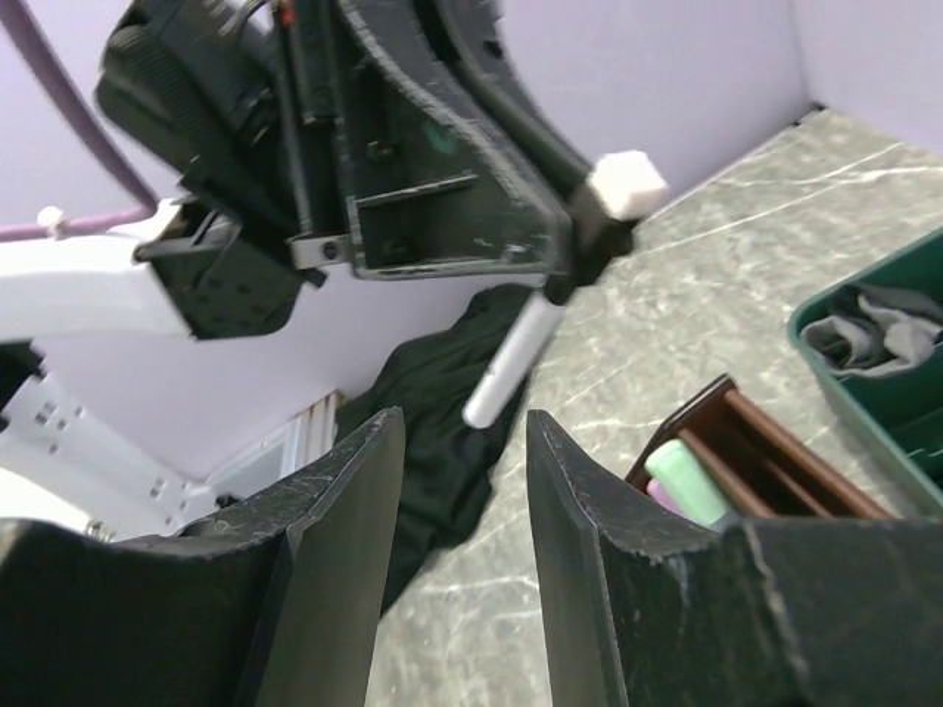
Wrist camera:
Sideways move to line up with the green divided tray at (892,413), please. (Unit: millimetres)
right: 268 millimeters

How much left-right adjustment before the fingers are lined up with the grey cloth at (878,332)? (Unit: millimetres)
right: 249 millimeters

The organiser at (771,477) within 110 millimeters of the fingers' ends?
no

